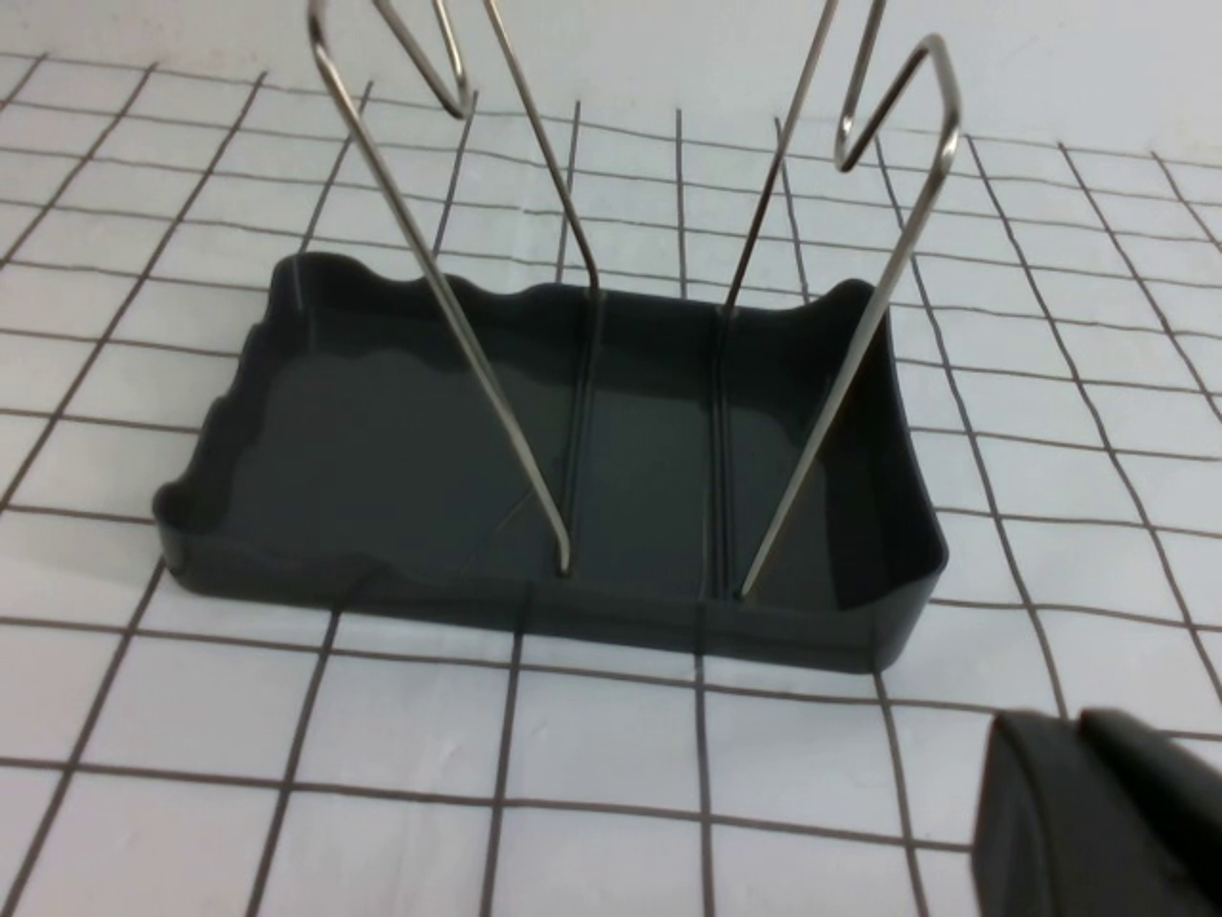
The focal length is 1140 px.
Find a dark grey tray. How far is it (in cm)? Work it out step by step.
Location: (354, 478)
Opposite edges: (219, 399), (920, 484)
Size in the image = √((920 - 219)² + (484 - 399)²) = 706 px
Physical size ≈ 21.7 cm
Depth = focal length · physical size / size in the image = 1140 · 21.7 / 706 = 35.0 cm
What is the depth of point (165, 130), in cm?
50.6
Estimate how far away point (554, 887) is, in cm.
25.7
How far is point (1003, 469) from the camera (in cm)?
38.7
